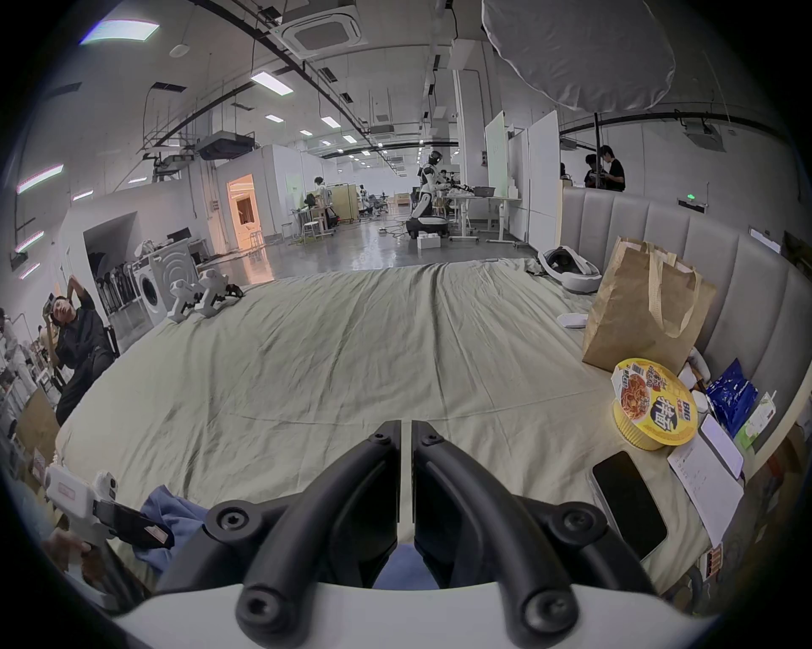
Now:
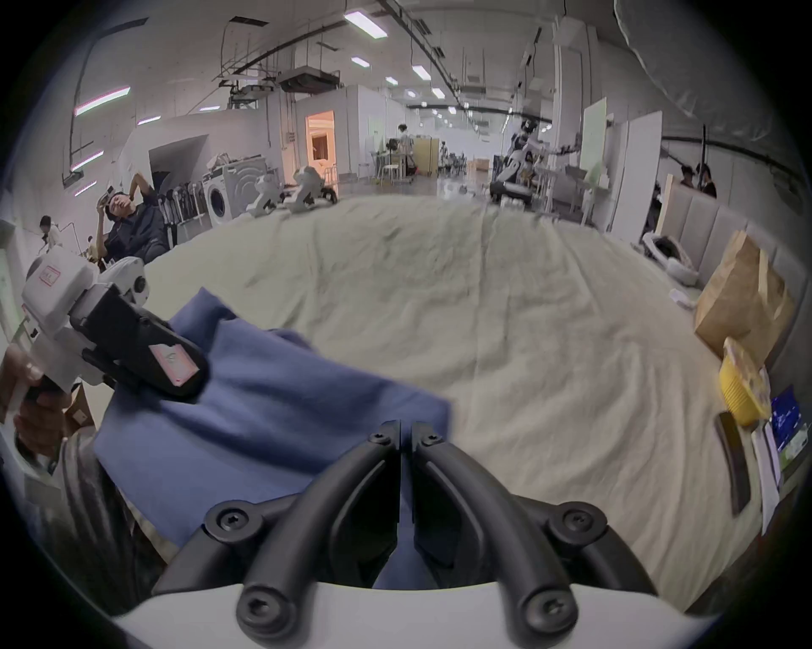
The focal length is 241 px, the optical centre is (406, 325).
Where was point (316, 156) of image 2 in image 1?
[243, 220]
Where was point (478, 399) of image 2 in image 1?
hidden
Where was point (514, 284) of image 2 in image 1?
[353, 387]
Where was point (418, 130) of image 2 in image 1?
[336, 179]
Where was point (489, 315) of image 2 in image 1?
[319, 430]
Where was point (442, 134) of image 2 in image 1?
[361, 177]
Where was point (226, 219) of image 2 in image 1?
[159, 308]
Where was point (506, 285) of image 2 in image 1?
[344, 391]
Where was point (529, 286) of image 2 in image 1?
[367, 385]
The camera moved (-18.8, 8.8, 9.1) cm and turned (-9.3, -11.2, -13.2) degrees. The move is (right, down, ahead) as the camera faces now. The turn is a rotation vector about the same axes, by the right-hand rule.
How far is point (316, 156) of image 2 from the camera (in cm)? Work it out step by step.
Match in image 1: (243, 220)
Lens distortion: too large to triangulate
Depth by eye ≈ 579.2 cm
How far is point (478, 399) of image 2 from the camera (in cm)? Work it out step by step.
Match in image 1: hidden, so can't triangulate
Depth by eye ≈ 18.9 cm
